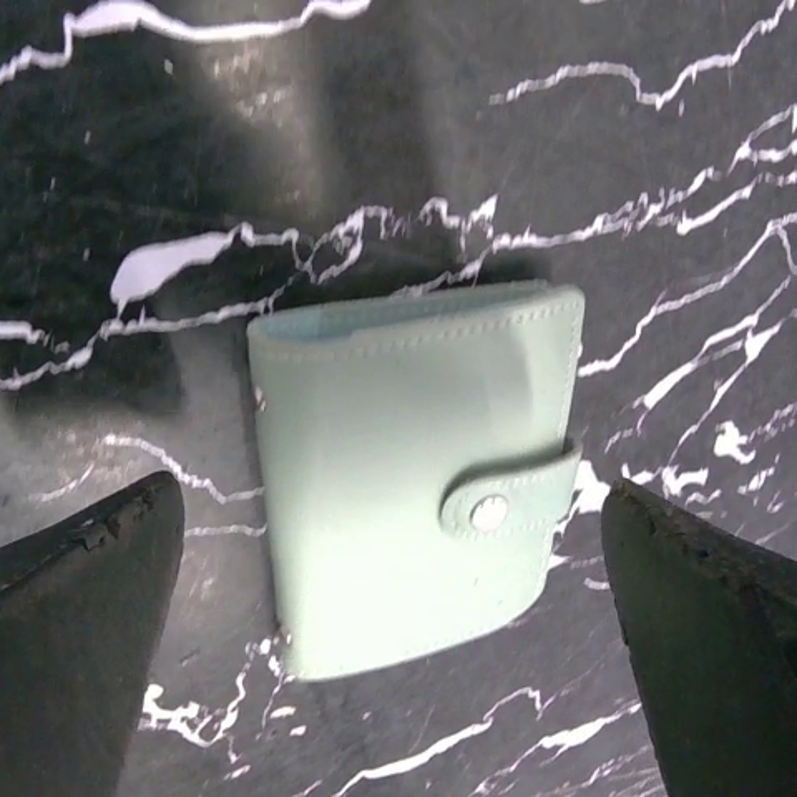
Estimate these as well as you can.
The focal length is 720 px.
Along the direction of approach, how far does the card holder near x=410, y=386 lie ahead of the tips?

about 2 cm

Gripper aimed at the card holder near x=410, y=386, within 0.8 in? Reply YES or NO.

YES

